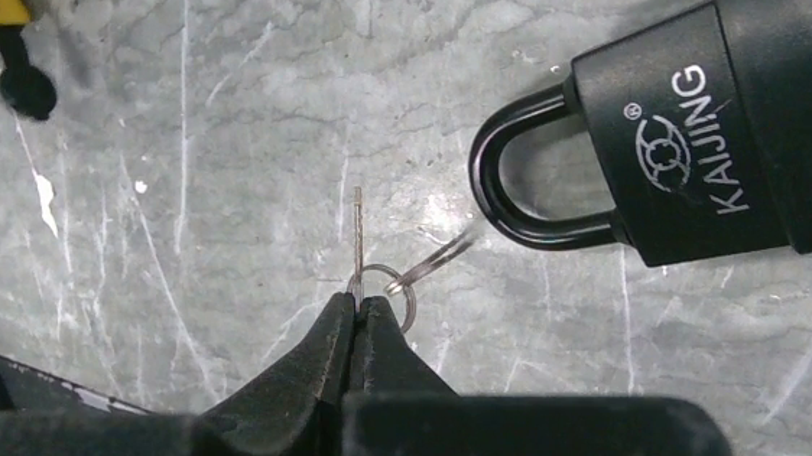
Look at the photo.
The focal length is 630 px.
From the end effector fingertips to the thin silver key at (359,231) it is 7.0 cm.
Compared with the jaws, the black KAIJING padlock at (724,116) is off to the right.
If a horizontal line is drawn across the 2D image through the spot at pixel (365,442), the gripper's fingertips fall above it.
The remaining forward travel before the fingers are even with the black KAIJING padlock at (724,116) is 1.3 cm.
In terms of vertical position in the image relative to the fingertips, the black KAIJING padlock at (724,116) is further up.
